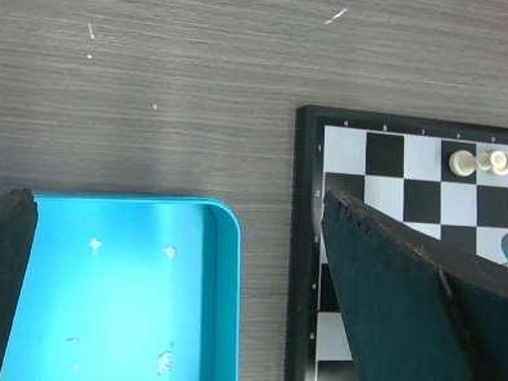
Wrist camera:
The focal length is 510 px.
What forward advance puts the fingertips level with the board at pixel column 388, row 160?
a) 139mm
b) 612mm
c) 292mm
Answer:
a)
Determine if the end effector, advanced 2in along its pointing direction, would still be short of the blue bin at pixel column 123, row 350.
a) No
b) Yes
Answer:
a)
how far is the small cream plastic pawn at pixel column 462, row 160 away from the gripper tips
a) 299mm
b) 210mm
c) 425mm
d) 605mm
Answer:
a)
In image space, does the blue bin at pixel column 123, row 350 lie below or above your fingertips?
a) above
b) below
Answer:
b)
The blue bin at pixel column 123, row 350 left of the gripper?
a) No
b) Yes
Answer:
b)
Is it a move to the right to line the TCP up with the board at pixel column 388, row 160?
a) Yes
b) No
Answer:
a)
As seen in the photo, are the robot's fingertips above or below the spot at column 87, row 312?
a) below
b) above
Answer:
b)
